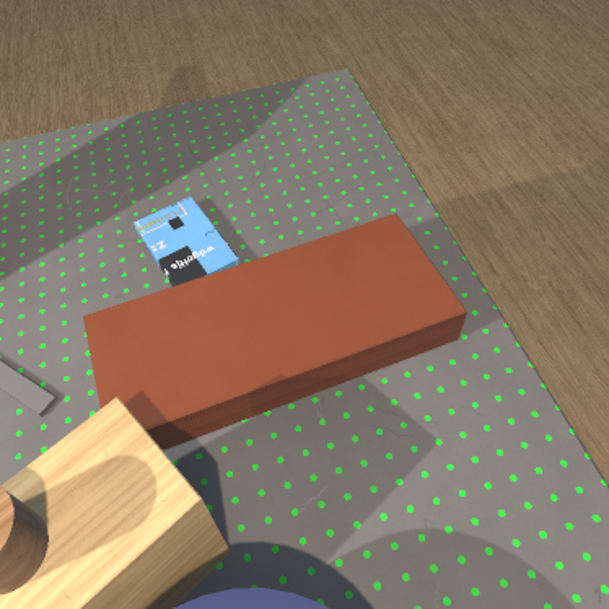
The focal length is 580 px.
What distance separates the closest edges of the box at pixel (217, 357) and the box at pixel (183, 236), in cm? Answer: 1.0
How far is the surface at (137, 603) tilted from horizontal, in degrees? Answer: 90
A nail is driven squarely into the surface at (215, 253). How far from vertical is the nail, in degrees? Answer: 0
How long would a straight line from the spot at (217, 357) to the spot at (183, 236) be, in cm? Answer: 8.8
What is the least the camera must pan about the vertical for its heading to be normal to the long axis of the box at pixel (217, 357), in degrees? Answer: 22
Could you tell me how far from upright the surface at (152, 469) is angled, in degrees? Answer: 90
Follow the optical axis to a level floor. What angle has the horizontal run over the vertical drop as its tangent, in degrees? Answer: 35
